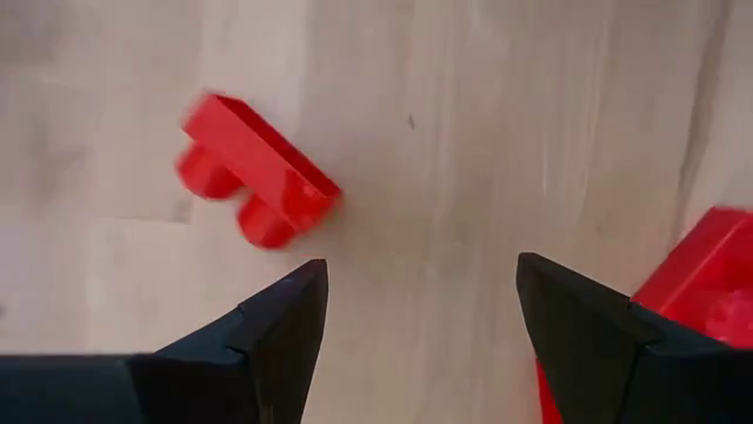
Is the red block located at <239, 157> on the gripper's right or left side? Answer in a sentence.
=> The lateral correction needed for the red block located at <239, 157> is to the left.
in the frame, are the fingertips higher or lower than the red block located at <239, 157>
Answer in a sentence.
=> The fingertips are lower in the frame.
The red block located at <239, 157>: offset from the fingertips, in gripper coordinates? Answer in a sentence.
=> In the tool frame, the offset from the fingertips to the red block located at <239, 157> is 6.1 cm left, 2.8 cm up and 4.1 cm forward.
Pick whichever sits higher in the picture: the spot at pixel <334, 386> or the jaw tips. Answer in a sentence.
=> The jaw tips are higher in the picture.
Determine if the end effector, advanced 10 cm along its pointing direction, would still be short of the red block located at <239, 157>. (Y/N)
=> N.
